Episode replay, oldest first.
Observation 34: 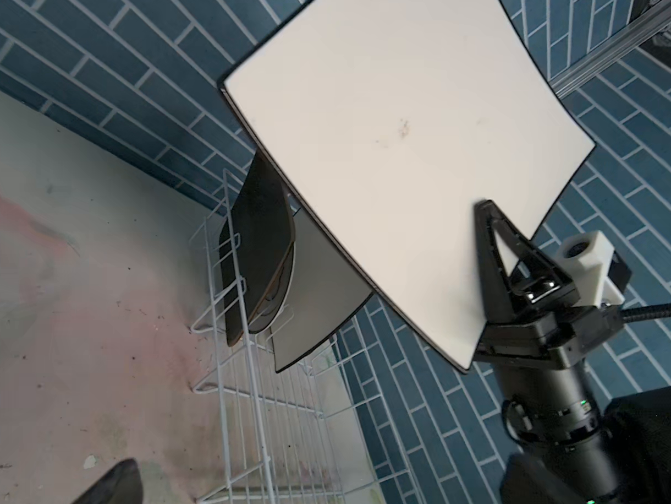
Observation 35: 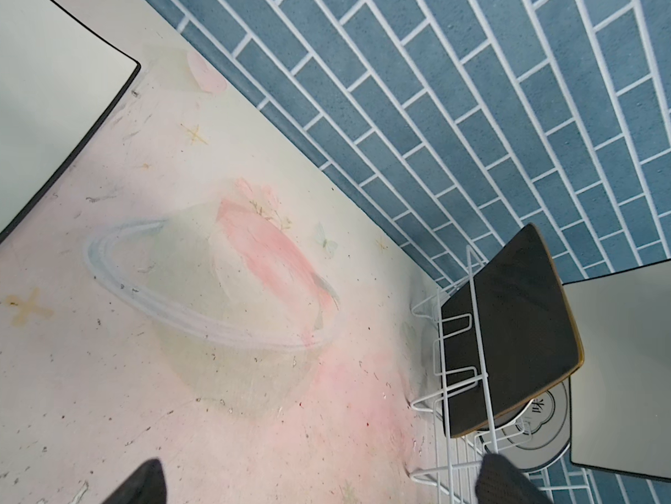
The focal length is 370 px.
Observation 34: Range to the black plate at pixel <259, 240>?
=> around 459 millimeters
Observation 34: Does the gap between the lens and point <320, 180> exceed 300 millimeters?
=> no
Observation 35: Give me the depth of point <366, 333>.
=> around 473 millimeters
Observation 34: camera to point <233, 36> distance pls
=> around 507 millimeters
